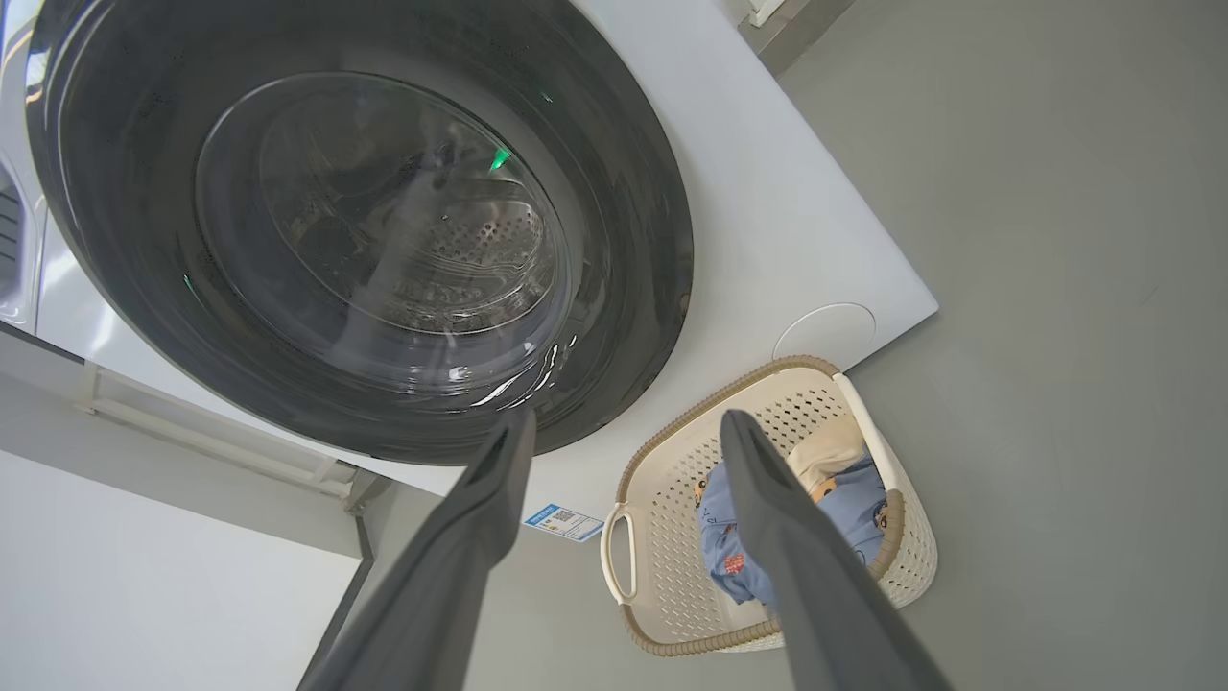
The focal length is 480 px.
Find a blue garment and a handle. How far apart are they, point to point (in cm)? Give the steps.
Blue garment: pixel (855, 500), depth ≈ 33.8 cm
Handle: pixel (620, 514), depth ≈ 49.8 cm
Gap across the image ≈ 17.8 cm
Depth gap = 49.8 - 33.8 = 16.0 cm
Straight-line distance = √(gap across the image² + depth gap²) = √(17.8² + 16.0²) = 23.9 cm
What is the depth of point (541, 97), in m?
0.284
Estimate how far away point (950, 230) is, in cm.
50.2
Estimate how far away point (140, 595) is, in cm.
112.3
